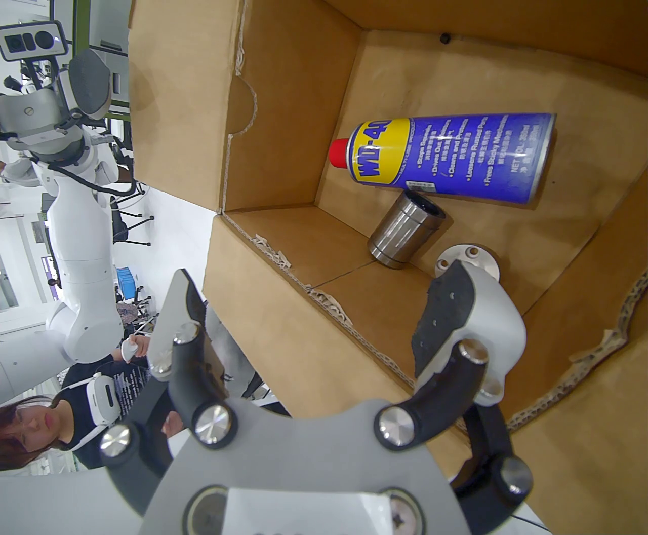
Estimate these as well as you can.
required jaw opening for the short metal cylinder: 5 centimeters
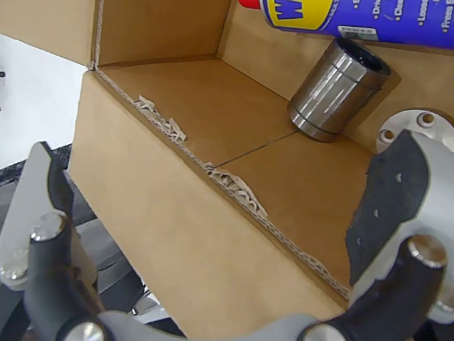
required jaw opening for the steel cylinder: 5 centimeters
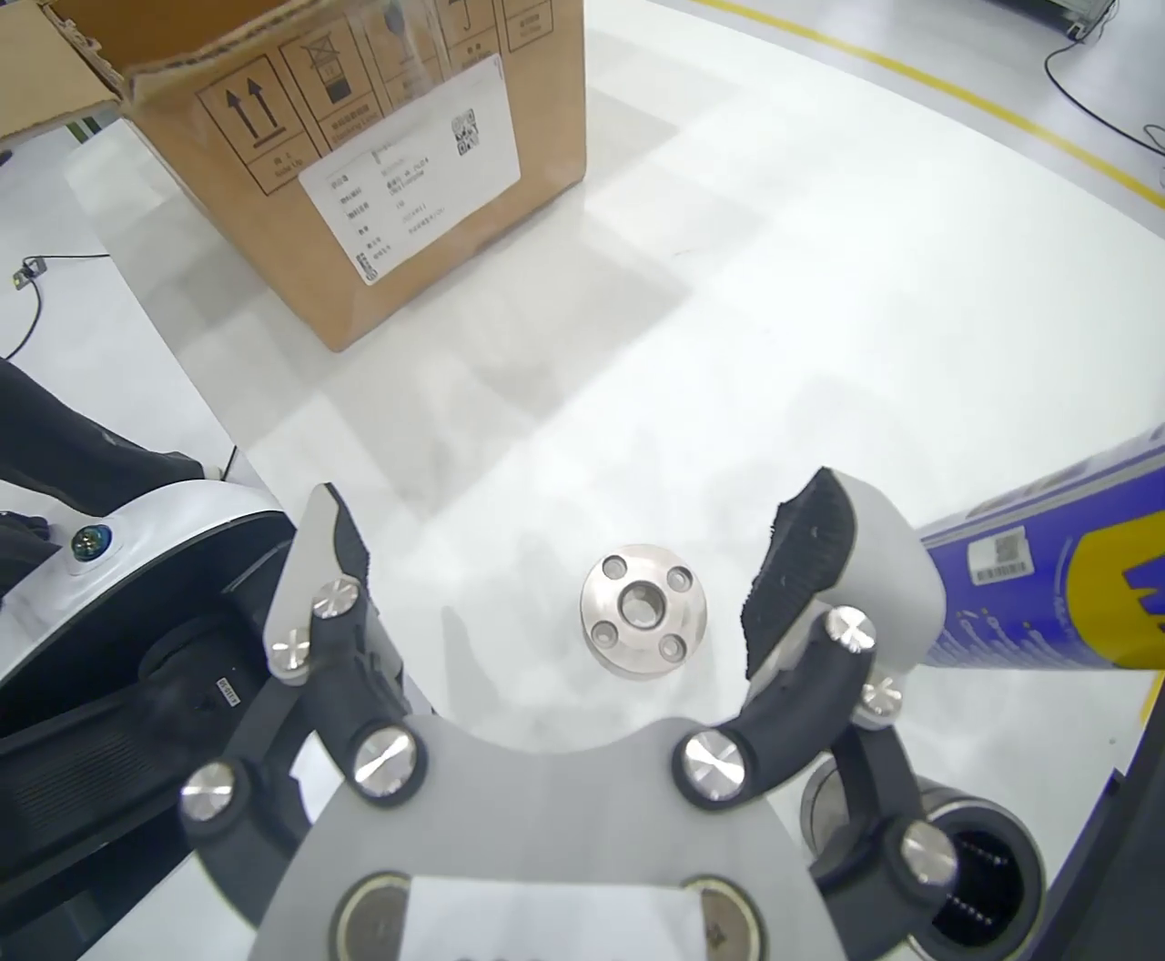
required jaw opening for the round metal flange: 6 centimeters
